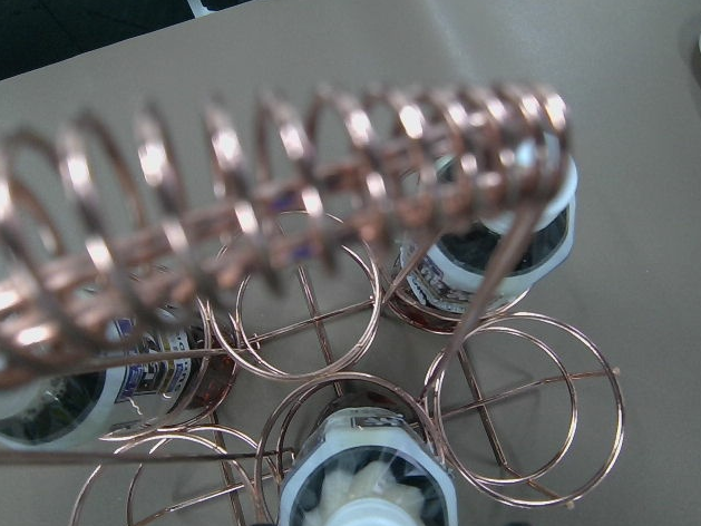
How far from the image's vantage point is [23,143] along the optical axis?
1.342ft

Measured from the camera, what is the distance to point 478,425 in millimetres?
345

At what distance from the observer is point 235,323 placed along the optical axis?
316 millimetres

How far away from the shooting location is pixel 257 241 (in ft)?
0.545

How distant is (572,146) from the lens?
388mm

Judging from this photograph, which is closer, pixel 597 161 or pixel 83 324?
pixel 83 324

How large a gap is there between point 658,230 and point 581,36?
0.168 meters

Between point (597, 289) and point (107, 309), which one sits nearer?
point (107, 309)

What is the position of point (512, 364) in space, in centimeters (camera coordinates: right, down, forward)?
(11.0, 7.0, 35.3)

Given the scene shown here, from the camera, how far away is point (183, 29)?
431 millimetres

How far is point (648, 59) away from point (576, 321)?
22.1 cm

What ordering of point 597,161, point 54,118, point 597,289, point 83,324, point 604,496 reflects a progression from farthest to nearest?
point 54,118
point 597,161
point 597,289
point 604,496
point 83,324

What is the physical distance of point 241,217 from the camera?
0.156 meters

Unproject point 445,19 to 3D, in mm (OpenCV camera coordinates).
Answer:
(77, -199, 424)

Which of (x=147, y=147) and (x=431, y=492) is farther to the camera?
(x=147, y=147)

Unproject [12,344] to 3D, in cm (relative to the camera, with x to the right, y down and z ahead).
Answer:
(-9.1, 2.2, 13.9)

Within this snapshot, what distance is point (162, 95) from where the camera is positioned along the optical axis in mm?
416

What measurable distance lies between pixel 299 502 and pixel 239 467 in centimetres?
17.9

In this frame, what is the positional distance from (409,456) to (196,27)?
0.396 m

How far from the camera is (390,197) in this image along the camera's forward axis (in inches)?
7.30

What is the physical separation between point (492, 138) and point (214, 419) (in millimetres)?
273

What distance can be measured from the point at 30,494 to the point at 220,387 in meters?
0.156

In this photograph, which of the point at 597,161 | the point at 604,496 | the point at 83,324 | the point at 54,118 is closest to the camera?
the point at 83,324
